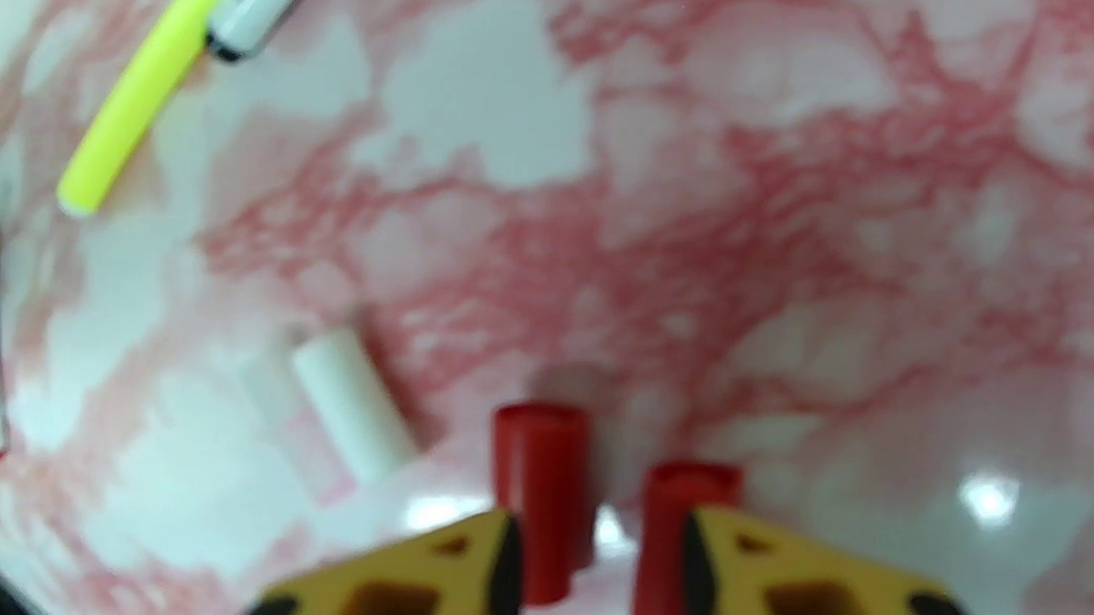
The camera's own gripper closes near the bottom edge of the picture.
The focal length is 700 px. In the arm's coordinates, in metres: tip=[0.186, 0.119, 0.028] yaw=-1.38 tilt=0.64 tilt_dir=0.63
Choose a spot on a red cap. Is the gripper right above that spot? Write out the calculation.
Red cap: at (540, 443)
Spot straight below the gripper: (650, 509)
Error right in the picture ~ -0.019 m
Error up in the picture ~ 0.010 m
Picture right, in the arm's axes = (cos(yaw), sin(yaw)) = (cos(-1.38), sin(-1.38)) = (0.190, -0.982)
Picture up, in the arm's axes = (-sin(yaw), cos(yaw)) = (0.982, 0.190)
Move = error right * picture right + error up * picture up = -0.019 * (0.190, -0.982) + 0.010 * (0.982, 0.190) = (0.006, 0.021) m
Goal = tip + move = (0.186, 0.119) + (0.006, 0.021) = (0.192, 0.140) m
Distance to move = sqrt(0.006**2 + 0.021**2) = 0.022 m
Lined up (within 0.02 m)? 0.022 >= 0.02, so no
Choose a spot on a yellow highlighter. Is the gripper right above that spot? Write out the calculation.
Yellow highlighter: at (175, 41)
Spot straight below the gripper: (650, 509)
Error right in the picture ~ -0.125 m
Error up in the picture ~ 0.097 m
Picture right, in the arm's axes = (cos(yaw), sin(yaw)) = (cos(-1.38), sin(-1.38)) = (0.190, -0.982)
Picture up, in the arm's axes = (-sin(yaw), cos(yaw)) = (0.982, 0.190)
Move = error right * picture right + error up * picture up = -0.125 * (0.190, -0.982) + 0.097 * (0.982, 0.190) = (0.072, 0.141) m
Goal = tip + move = (0.186, 0.119) + (0.072, 0.141) = (0.258, 0.260) m
Distance to move = sqrt(0.072**2 + 0.141**2) = 0.158 m
Lined up (within 0.02 m)? 0.158 >= 0.02, so no
